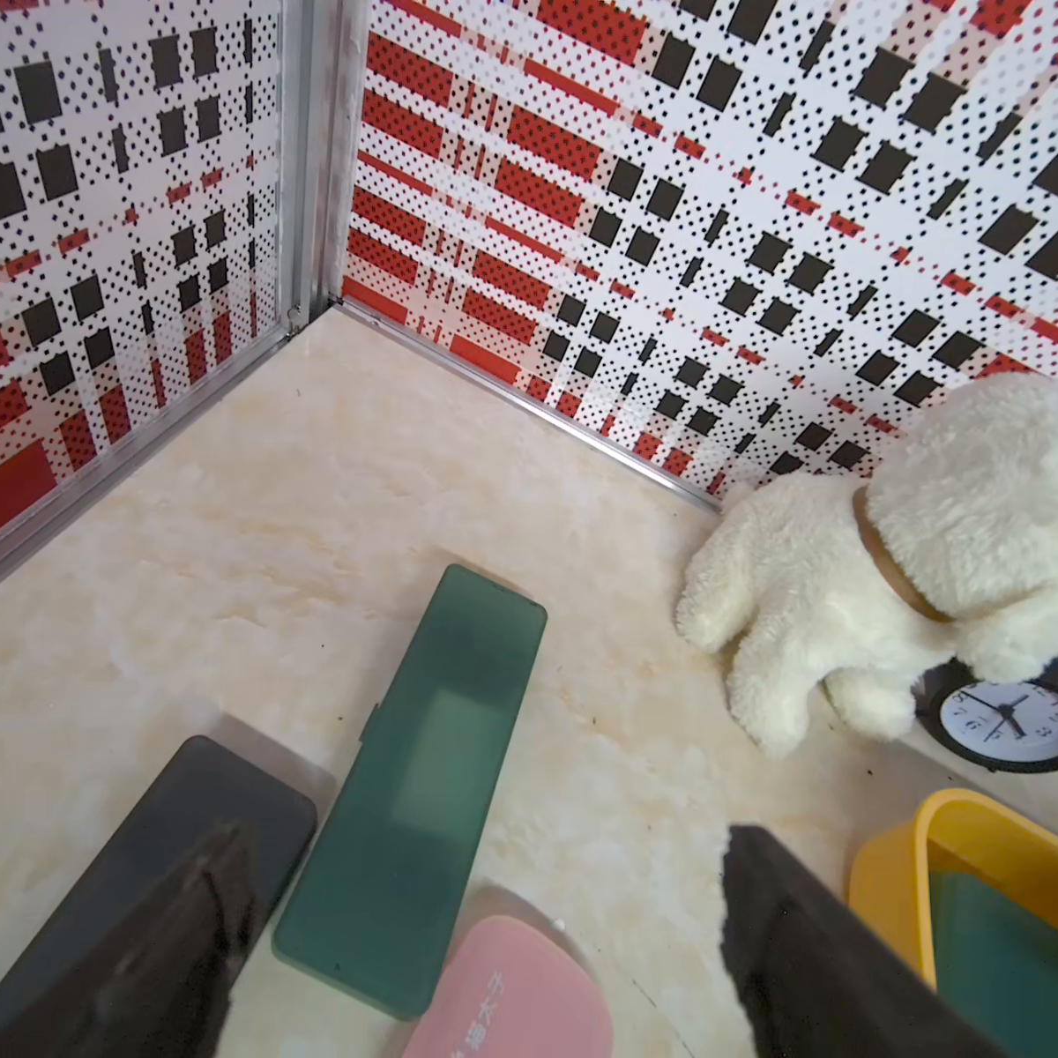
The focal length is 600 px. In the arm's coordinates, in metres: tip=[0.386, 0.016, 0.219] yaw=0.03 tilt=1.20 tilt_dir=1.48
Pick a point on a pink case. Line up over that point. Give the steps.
Pink case: at (517, 1004)
Where the gripper would land: (344, 985)
Error right in the image ≈ 0.075 m
Error up in the image ≈ -0.004 m
Image right, in the arm's axes = (cos(yaw), sin(yaw)) = (cos(0.03), sin(0.03)) = (1.000, 0.030)
Image up, in the arm's axes = (-sin(yaw), cos(yaw)) = (-0.030, 1.000)
Move = error right · image right + error up · image up = 0.075 · (1.000, 0.030) + (-0.004) · (-0.030, 1.000) = (0.075, -0.002) m
Target = tip + move = (0.386, 0.016) + (0.075, -0.002) = (0.461, 0.014) m
Distance to move = √(0.075² + (-0.002)²) = 0.075 m
Lined up already (within 0.02 m)? 0.075 ≥ 0.02, so no
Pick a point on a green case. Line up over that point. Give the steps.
Green case: at (377, 897)
Where the gripper would land: (344, 985)
Error right in the image ≈ 0.010 m
Error up in the image ≈ 0.029 m
Image right, in the arm's axes = (cos(yaw), sin(yaw)) = (cos(0.03), sin(0.03)) = (1.000, 0.030)
Image up, in the arm's axes = (-sin(yaw), cos(yaw)) = (-0.030, 1.000)
Move = error right · image right + error up · image up = 0.010 · (1.000, 0.030) + 0.029 · (-0.030, 1.000) = (0.009, 0.029) m
Target = tip + move = (0.386, 0.016) + (0.009, 0.029) = (0.395, 0.045) m
Distance to move = √(0.009² + 0.029²) = 0.030 m
Lined up already (within 0.02 m)? 0.030 ≥ 0.02, so no
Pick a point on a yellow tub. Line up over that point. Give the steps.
Yellow tub: at (964, 831)
Where the gripper would land: (344, 985)
Error right in the image ≈ 0.320 m
Error up in the image ≈ 0.067 m
Image right, in the arm's axes = (cos(yaw), sin(yaw)) = (cos(0.03), sin(0.03)) = (1.000, 0.030)
Image up, in the arm's axes = (-sin(yaw), cos(yaw)) = (-0.030, 1.000)
Move = error right · image right + error up · image up = 0.320 · (1.000, 0.030) + 0.067 · (-0.030, 1.000) = (0.318, 0.077) m
Target = tip + move = (0.386, 0.016) + (0.318, 0.077) = (0.704, 0.093) m
Distance to move = √(0.318² + 0.077²) = 0.327 m
Lined up already (within 0.02 m)? 0.327 ≥ 0.02, so no
